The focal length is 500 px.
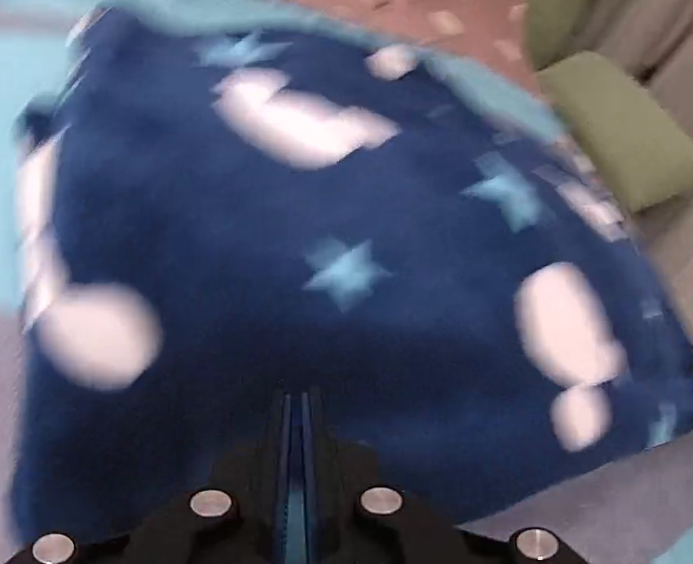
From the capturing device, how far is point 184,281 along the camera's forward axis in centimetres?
14.5

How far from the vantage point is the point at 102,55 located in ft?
0.64

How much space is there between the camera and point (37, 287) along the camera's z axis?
12.8cm

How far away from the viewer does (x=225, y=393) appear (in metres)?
0.14

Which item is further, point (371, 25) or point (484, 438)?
point (371, 25)

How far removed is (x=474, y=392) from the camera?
17.2 cm

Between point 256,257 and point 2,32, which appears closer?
point 256,257

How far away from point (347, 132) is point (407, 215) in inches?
2.14

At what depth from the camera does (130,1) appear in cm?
51.9

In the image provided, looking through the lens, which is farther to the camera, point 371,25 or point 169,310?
point 371,25

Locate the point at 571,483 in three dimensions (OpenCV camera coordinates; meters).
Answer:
(0.123, 0.107, 0.233)

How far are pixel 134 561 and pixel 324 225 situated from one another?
13.7 cm

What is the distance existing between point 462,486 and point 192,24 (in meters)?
0.62

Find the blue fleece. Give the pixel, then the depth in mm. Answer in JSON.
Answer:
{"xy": [268, 253], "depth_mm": 161}

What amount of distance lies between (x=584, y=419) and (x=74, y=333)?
7.67 inches

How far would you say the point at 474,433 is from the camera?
0.540 ft

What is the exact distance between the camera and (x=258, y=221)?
167mm

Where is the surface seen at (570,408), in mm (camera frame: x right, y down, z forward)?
(94, 52, 190)
